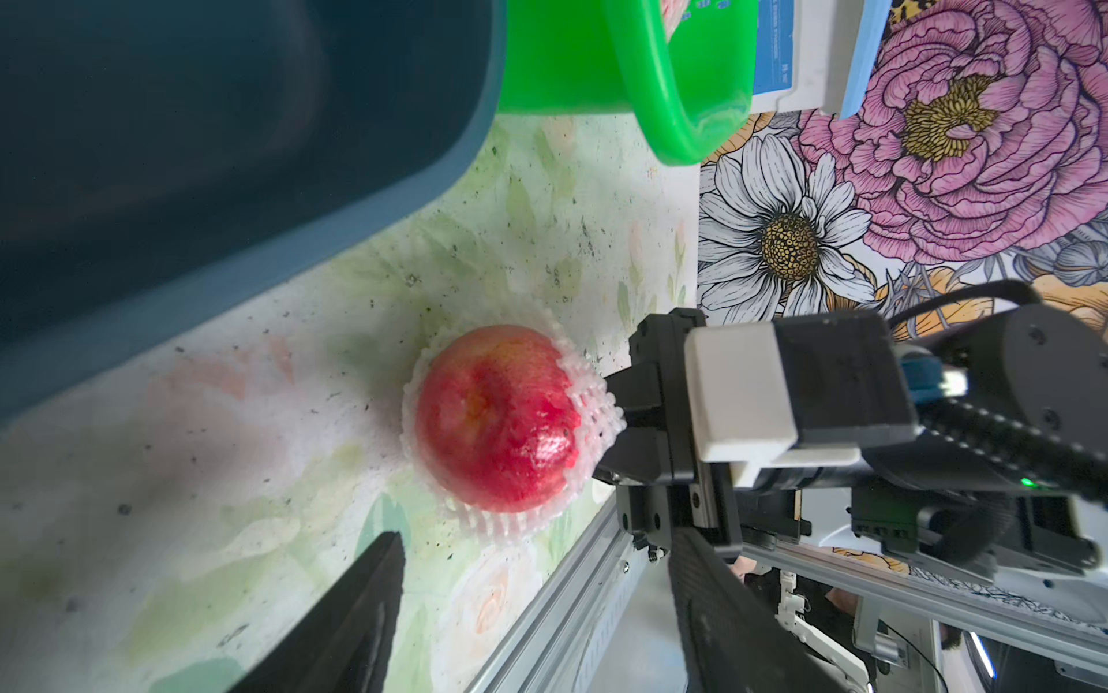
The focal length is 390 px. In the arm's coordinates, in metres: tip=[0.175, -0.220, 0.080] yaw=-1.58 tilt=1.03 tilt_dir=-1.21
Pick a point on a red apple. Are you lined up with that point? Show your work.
Red apple: pixel (498, 420)
Where the gripper would land, going straight down: (360, 469)
Error right in the image: about 0.018 m
Error up in the image: about 0.021 m
Image right, in the arm's axes = (cos(yaw), sin(yaw)) = (cos(-1.58), sin(-1.58)) = (-0.009, -1.000)
Image up, in the arm's axes = (-sin(yaw), cos(yaw)) = (1.000, -0.009)
Move = error right * image right + error up * image up = 0.018 * (-0.009, -1.000) + 0.021 * (1.000, -0.009) = (0.021, -0.018) m
New position = tip + move = (0.175, -0.220) + (0.021, -0.018) = (0.196, -0.238) m
Distance to move = sqrt(0.021^2 + (-0.018)^2) = 0.028 m
Lined up (within 0.02 m)? 0.028 >= 0.02, so no
